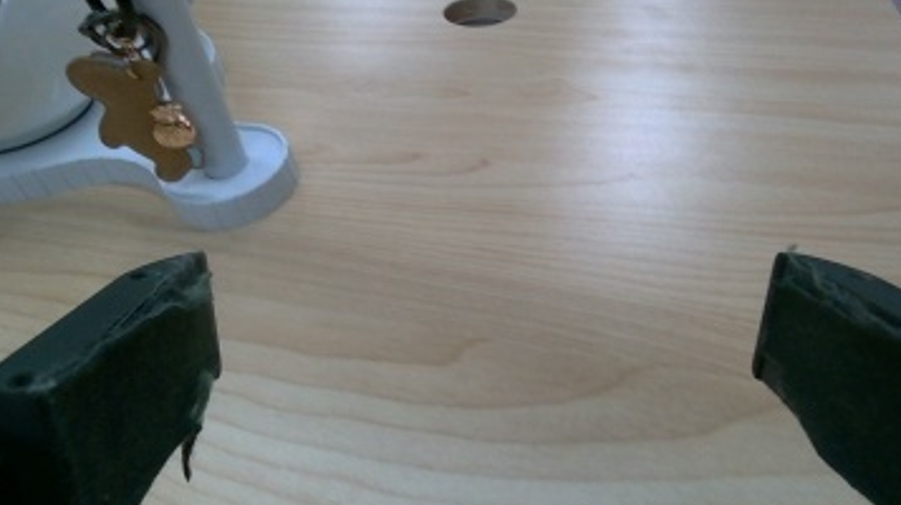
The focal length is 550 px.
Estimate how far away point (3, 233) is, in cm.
24.5
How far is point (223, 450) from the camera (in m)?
0.17
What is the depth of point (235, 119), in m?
0.30
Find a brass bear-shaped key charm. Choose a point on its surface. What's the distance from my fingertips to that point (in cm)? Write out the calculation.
Where the fingertips would meet: pixel (483, 281), depth ≈ 11.2 cm
Brass bear-shaped key charm: pixel (145, 124), depth ≈ 20.5 cm
Forward = object depth - fingertip depth = 20.5 - 11.2 = 9.3 cm
Right of the fingertips ≈ -12.0 cm
Down from the fingertips ≈ -5.2 cm
Total distance = sqrt(forward^2 + right^2 + down^2) = sqrt(9.3^2 + (-12.0)^2 + (-5.2)^2) = 16.0 cm
